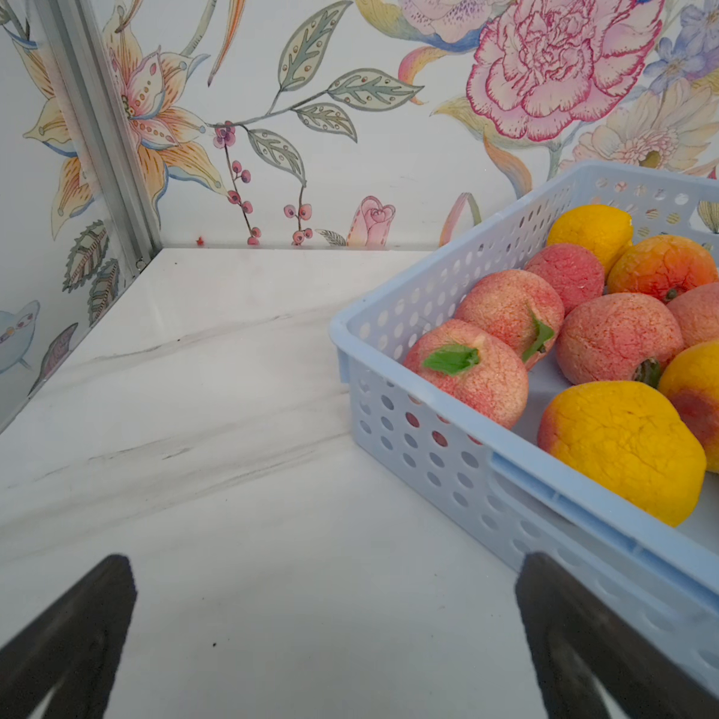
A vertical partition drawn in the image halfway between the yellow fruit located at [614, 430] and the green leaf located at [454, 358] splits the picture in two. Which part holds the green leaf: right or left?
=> left
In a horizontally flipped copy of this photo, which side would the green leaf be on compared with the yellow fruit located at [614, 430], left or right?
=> right
